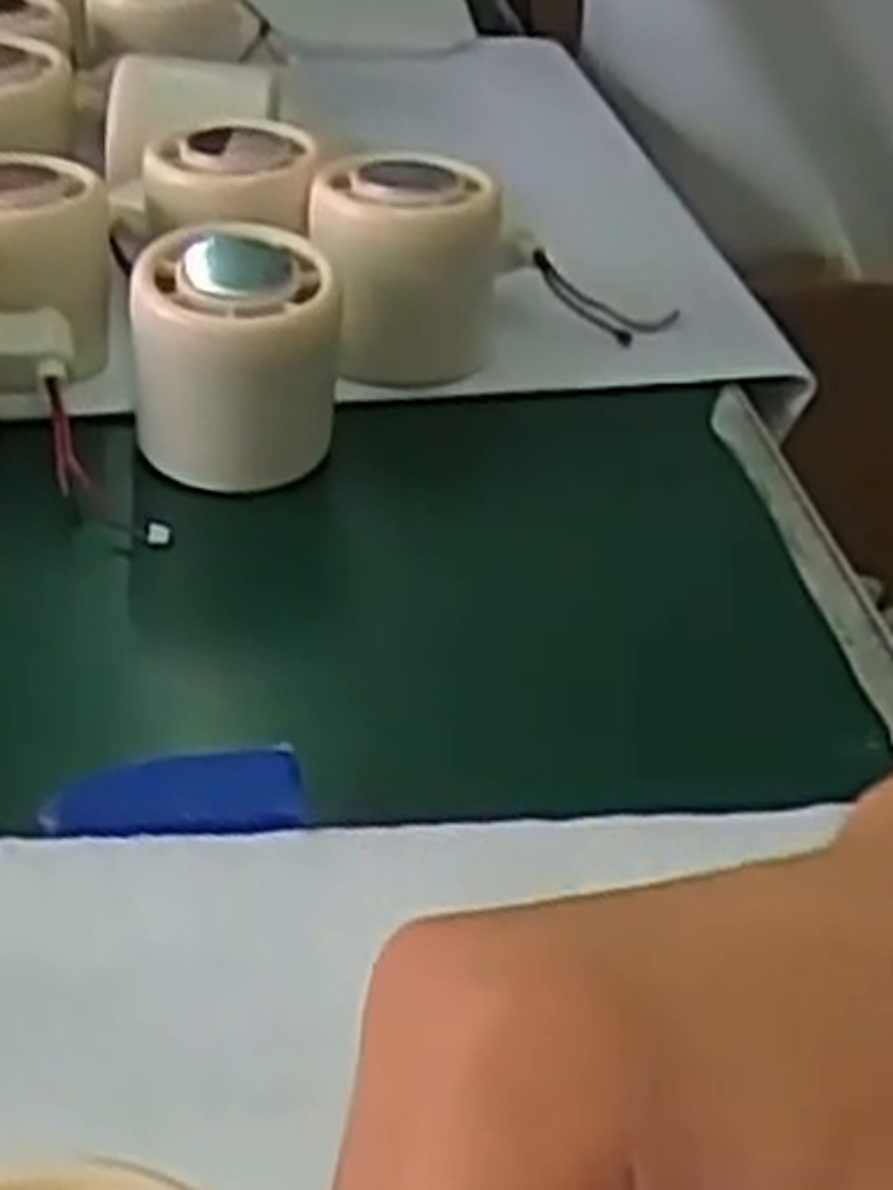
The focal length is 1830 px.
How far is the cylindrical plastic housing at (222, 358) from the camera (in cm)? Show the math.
Edges: (234, 223), (234, 494)
True span ≈ 7.3 cm
Span in pixels = 494 - 223 = 271 px
Distance = focal length × true span / span in pixels = 1830 × 7.3 / 271 = 49.3 cm
